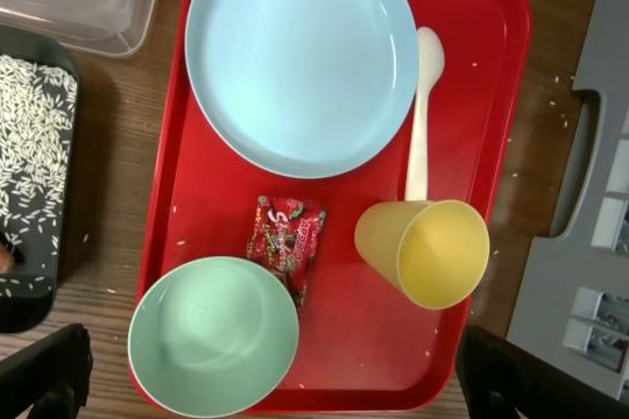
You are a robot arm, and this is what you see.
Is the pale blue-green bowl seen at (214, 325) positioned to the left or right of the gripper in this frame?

Left.

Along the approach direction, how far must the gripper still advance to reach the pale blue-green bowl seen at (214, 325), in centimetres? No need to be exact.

16 centimetres ahead.

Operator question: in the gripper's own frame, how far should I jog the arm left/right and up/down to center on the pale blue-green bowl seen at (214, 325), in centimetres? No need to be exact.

It's 5 centimetres to the left and 15 centimetres down in the gripper's frame.

